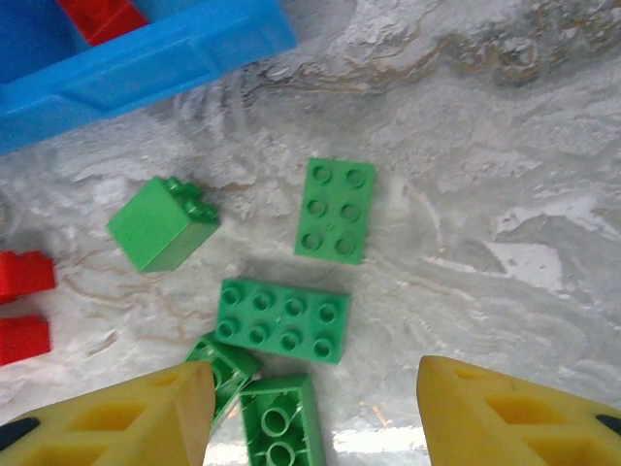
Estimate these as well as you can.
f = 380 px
Input: After rotating the photo 90 degrees clockwise, is the green brick at (333, 225) higher or lower than the green lego at (162, 225)?
Output: lower
Input: If the green lego at (162, 225) had been mistakenly moved to exactly where the green brick at (333, 225) is, which way would it need to go back in the image, left or right?
Output: left
Input: If someone accidentally deleted half the image and the part of the blue bin at (61, 84) vanished, which half went, left or right?
Output: left
